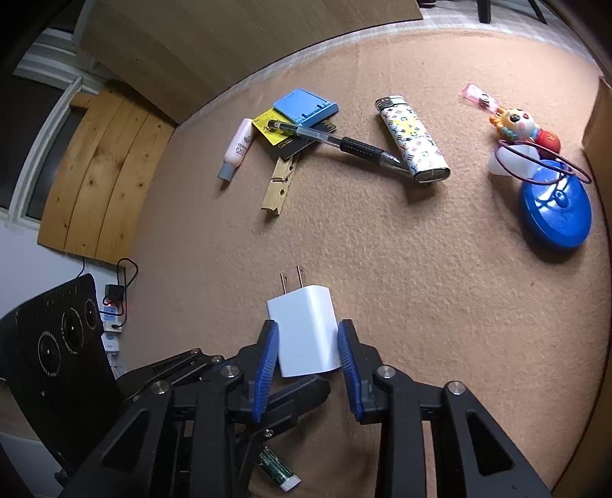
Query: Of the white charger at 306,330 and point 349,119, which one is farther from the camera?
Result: My answer is point 349,119.
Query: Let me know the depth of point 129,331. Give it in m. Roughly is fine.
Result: Maybe 0.36 meters.
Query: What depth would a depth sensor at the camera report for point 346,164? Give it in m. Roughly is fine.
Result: I'd say 0.15 meters.
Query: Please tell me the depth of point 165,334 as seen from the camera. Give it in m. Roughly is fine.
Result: Estimated at 0.26 meters.
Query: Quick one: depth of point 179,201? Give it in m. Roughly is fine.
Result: 0.30 meters, roughly.
